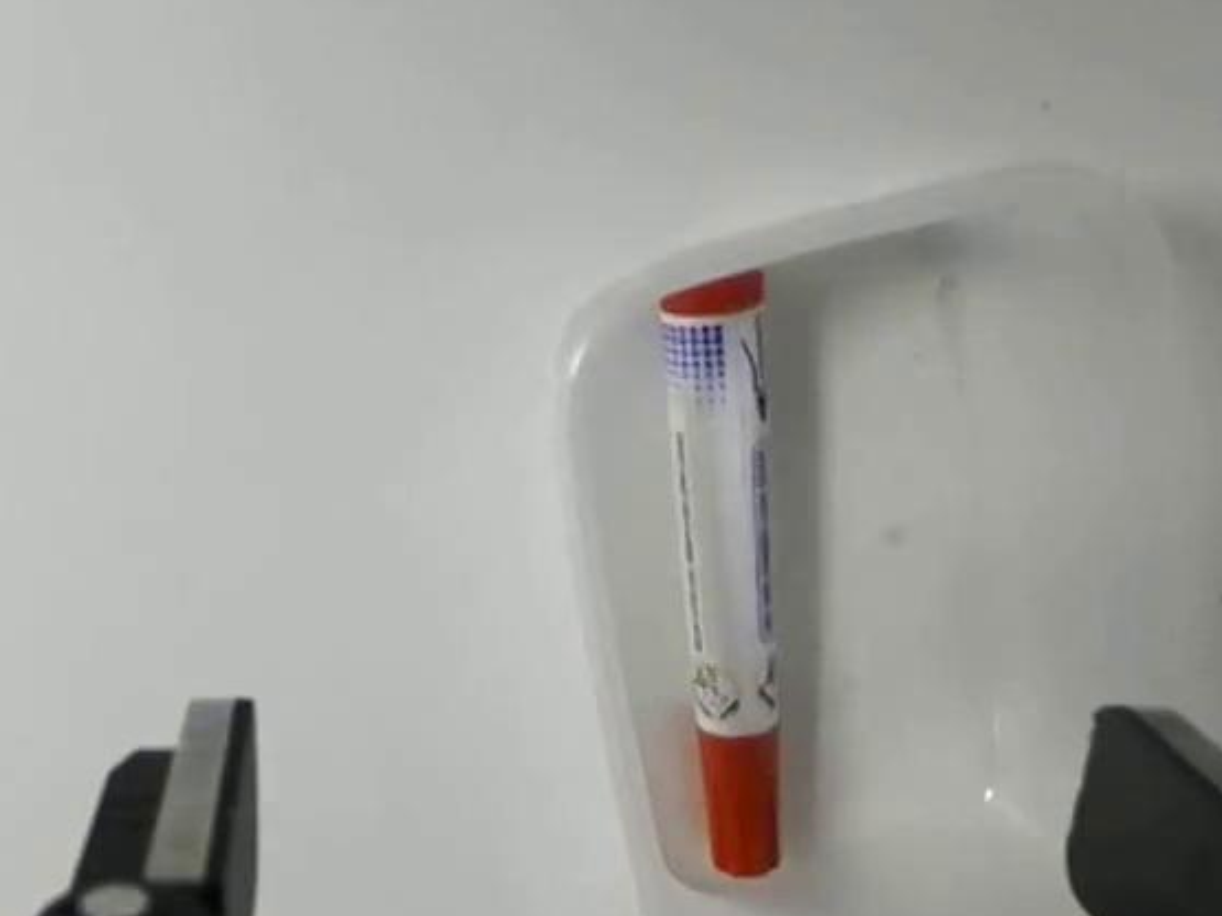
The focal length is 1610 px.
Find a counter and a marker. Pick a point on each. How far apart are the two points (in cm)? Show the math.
Counter: at (31, 333), depth: about 29.8 cm
Marker: at (727, 531), depth: about 31.8 cm
Offset across the image: about 13.7 cm
Depth offset = 31.8 - 29.8 = 2.0 cm
Distance = sqrt(offset across the image^2 + depth offset^2) = sqrt(13.7^2 + 2.0^2) = 13.8 cm
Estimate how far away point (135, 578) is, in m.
0.316
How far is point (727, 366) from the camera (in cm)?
30.8
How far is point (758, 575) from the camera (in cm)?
32.3
